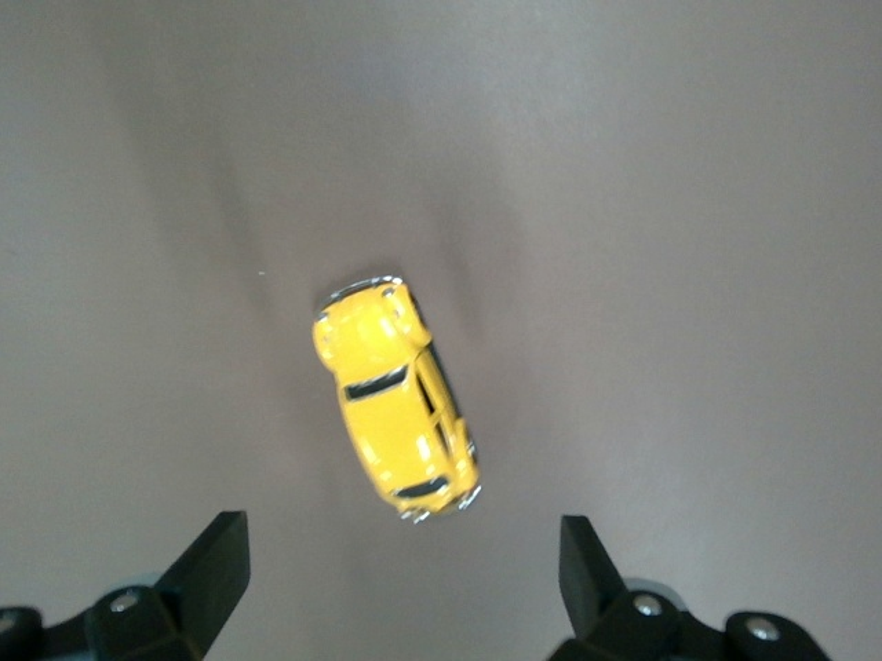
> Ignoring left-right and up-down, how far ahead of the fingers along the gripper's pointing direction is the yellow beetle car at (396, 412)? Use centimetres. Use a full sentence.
The forward offset of the yellow beetle car at (396, 412) from the gripper's fingertips along the gripper's pointing direction is 5.8 cm.
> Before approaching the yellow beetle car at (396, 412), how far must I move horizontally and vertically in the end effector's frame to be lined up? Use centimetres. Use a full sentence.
The in-plane displacement from the gripper axis to the yellow beetle car at (396, 412) amounts to 0.8 cm to the left and 2.1 cm up.
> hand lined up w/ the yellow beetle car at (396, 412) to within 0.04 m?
yes
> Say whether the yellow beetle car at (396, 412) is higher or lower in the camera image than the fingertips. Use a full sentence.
In the camera image, the yellow beetle car at (396, 412) appears higher than the fingertips.
